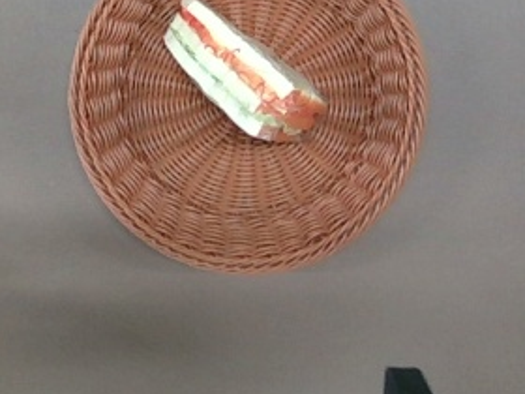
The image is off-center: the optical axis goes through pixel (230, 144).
Operator: Where is the sandwich located with respect to the camera? Answer as x, y, z in inches, with axes x right, y down, z forward.
Robot: (0.4, -2.2, 21.3)
